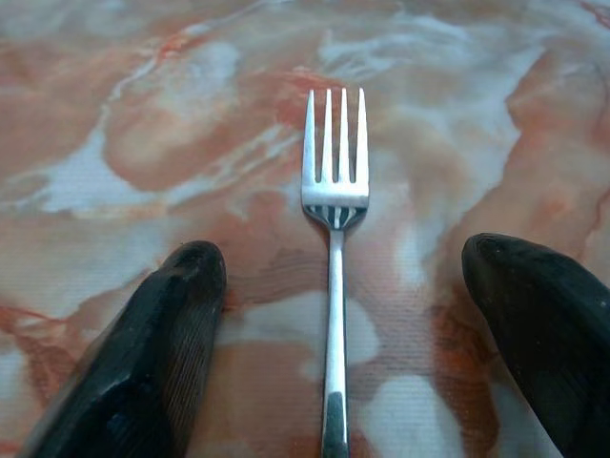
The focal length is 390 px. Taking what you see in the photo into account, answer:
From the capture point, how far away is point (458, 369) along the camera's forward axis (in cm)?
9.1

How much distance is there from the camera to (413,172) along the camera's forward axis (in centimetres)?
13.0

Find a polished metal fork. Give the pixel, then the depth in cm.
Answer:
[335,238], 11.2 cm

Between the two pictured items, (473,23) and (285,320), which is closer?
(285,320)

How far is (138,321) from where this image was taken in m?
0.064

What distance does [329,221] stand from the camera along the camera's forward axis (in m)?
0.115

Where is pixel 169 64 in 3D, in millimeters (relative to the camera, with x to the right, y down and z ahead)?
(-62, -73, 175)

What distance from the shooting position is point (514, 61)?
0.172 meters

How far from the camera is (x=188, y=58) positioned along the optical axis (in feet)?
0.582

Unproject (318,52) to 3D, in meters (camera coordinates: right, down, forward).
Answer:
(0.006, -0.080, 0.178)

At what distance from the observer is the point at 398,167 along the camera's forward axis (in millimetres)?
131

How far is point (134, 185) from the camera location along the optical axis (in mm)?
131

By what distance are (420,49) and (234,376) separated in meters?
0.162

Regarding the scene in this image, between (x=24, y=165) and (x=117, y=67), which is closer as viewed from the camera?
(x=24, y=165)

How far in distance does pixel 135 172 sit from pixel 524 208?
13.0 centimetres

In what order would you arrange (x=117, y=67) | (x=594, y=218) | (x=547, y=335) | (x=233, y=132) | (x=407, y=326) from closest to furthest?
(x=547, y=335) < (x=407, y=326) < (x=594, y=218) < (x=233, y=132) < (x=117, y=67)

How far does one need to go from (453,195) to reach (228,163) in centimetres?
7.6

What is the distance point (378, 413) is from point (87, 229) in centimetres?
10.0
